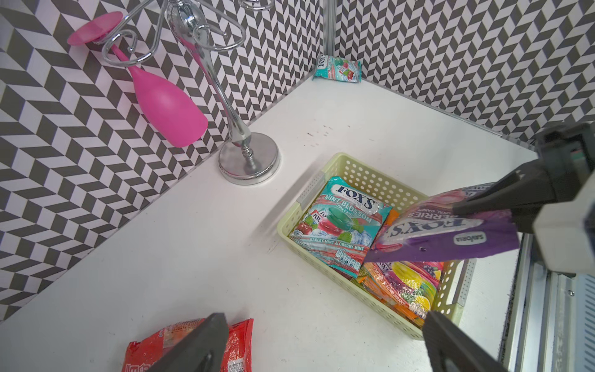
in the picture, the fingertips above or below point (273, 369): above
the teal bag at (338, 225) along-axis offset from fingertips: 253 mm
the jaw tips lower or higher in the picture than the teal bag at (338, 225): lower
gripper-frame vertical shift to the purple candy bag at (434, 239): down 37 mm
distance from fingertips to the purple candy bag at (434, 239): 160 mm
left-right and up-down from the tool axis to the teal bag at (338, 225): right 45 mm, down 122 mm
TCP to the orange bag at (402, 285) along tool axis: 168 mm
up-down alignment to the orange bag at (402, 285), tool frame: down 168 mm
